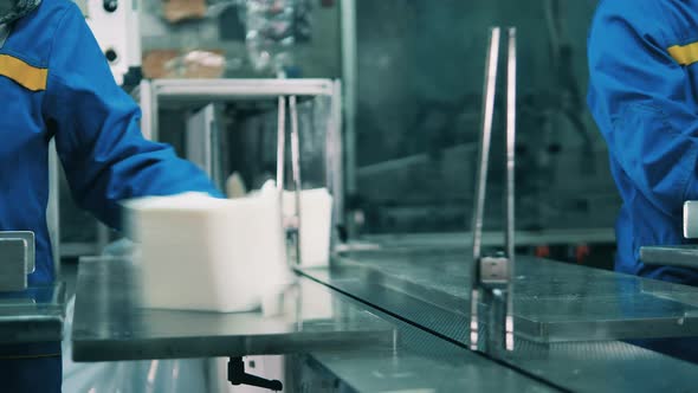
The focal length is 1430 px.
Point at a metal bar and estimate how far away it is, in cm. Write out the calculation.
Pixel: (510, 184)
Edge pixels: (510, 349), (512, 27)
Span in the image = √((512 - 510)² + (349 - 27)²) = 322 px
Physical span ≈ 48.0 cm
Distance from the camera = focal length · physical span / span in the image = 1430 · 48.0 / 322 = 213.2 cm
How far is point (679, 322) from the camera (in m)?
2.321
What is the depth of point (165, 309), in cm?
234.1
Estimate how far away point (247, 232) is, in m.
2.277
